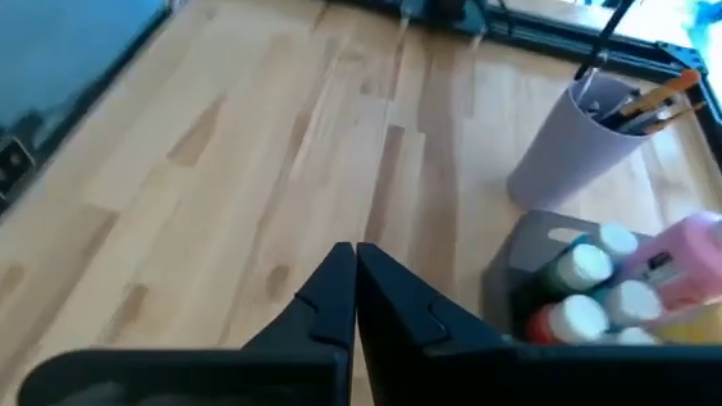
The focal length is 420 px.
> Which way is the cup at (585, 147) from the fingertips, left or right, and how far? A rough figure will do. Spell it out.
Twenty-one centimetres to the right
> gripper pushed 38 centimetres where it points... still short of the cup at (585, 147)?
Nope
